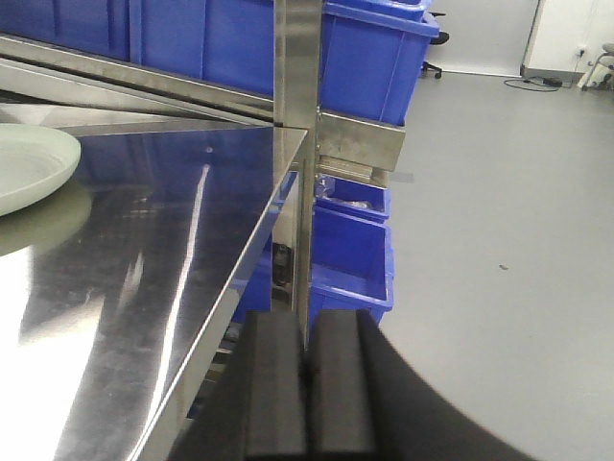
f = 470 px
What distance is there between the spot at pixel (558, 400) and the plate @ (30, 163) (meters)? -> Roughly 1.282 meters.
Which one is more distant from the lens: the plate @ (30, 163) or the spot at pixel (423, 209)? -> My answer is the spot at pixel (423, 209).
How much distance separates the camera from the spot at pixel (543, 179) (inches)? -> It's about 100.3 inches away.
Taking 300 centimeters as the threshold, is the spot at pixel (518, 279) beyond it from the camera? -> no
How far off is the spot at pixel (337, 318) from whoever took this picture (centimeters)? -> 10.6 centimeters, roughly.
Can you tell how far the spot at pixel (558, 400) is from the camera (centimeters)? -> The camera is 120.9 centimeters from the spot at pixel (558, 400).
